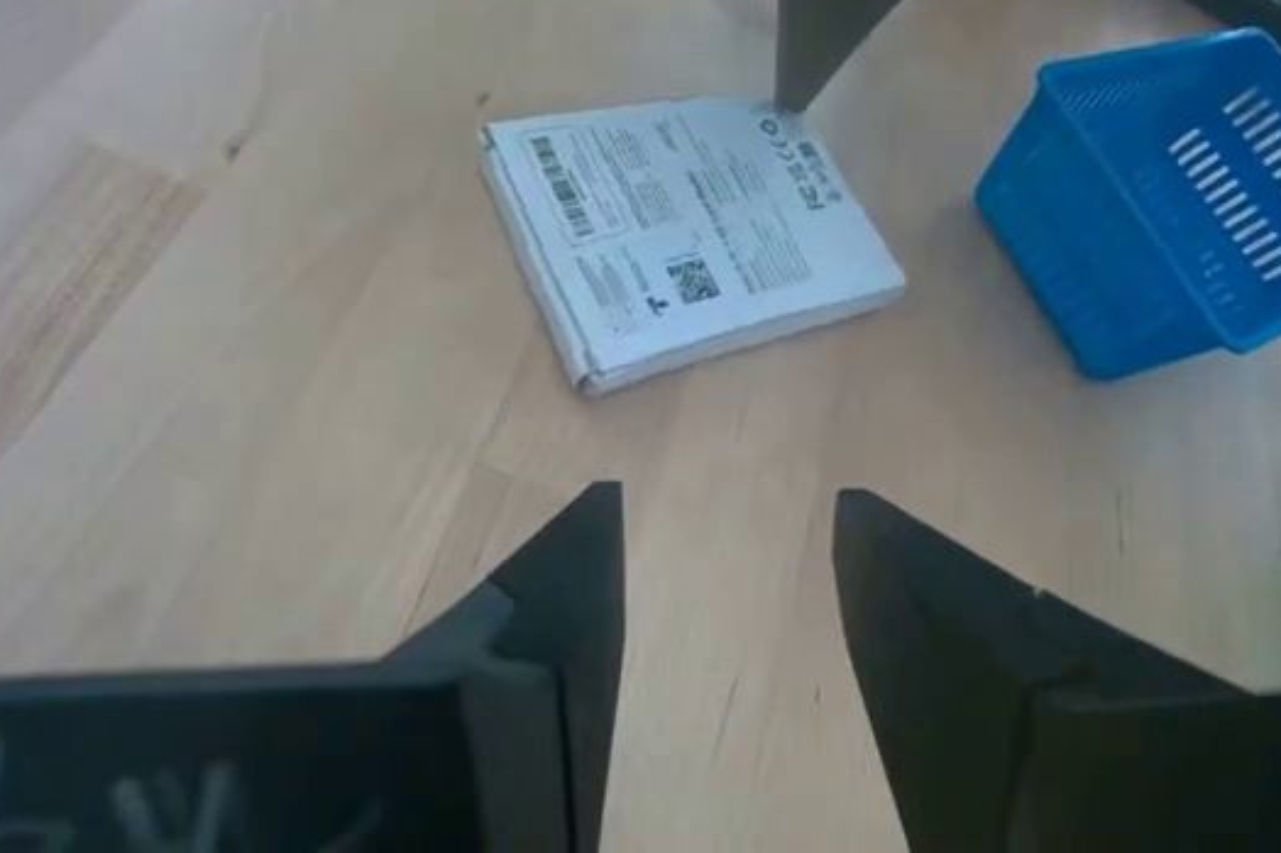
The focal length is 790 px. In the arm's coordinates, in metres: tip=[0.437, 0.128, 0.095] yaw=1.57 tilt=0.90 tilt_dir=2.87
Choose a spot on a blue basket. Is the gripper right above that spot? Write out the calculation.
Blue basket: pixel (1189, 204)
Where the gripper would land: (581, 670)
Offset right in the image ≈ 0.262 m
Offset up in the image ≈ 0.217 m
Image right, in the arm's axes = (cos(yaw), sin(yaw)) = (cos(1.57), sin(1.57)) = (0.001, 1.000)
Image up, in the arm's axes = (-sin(yaw), cos(yaw)) = (-1.000, 0.001)
Move = offset right · image right + offset up · image up = 0.262 · (0.001, 1.000) + 0.217 · (-1.000, 0.001) = (-0.217, 0.262) m
Goal = tip + move = (0.437, 0.128) + (-0.217, 0.262) = (0.220, 0.390) m
Distance to move = √((-0.217)² + 0.262²) = 0.340 m
Lined up (within 0.02 m)? 0.340 ≥ 0.02, so no
